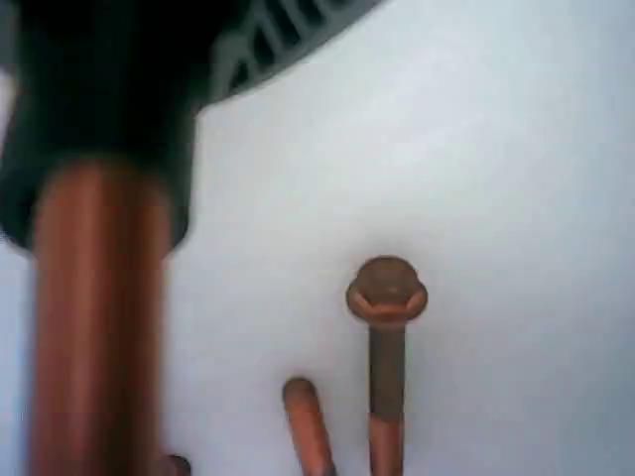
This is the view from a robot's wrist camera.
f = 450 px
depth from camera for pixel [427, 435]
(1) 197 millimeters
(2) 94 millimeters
(1)
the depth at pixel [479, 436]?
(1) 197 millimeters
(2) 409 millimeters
(1)
